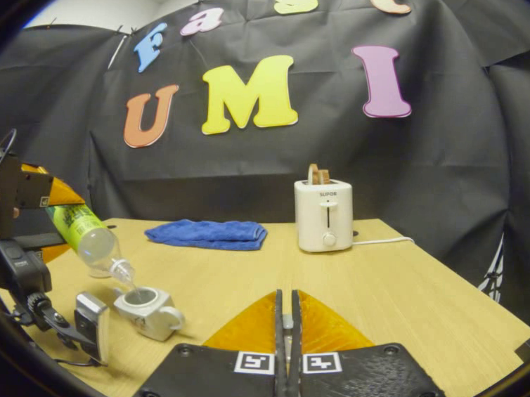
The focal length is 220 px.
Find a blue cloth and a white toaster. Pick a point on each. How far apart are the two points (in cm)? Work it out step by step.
Blue cloth: pixel (204, 235), depth ≈ 56.5 cm
White toaster: pixel (323, 201), depth ≈ 47.0 cm
Offset across the image ≈ 32.0 cm
Depth offset = 56.5 - 47.0 = 9.5 cm
Distance = √(offset across the image² + depth offset²) = √(32.0² + 9.5²) = 33.4 cm
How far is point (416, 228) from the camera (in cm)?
66.2
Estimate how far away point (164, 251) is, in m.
0.485
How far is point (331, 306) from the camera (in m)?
0.275
